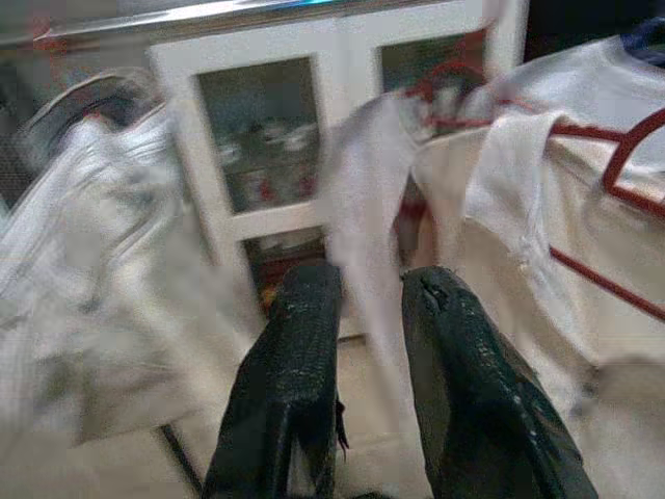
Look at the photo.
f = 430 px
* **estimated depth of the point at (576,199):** 9.9 inches
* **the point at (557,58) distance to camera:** 17.1 inches
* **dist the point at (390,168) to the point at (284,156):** 21.4 inches
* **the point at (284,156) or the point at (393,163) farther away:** the point at (284,156)
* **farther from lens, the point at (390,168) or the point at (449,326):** the point at (390,168)
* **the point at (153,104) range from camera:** 16.3 inches
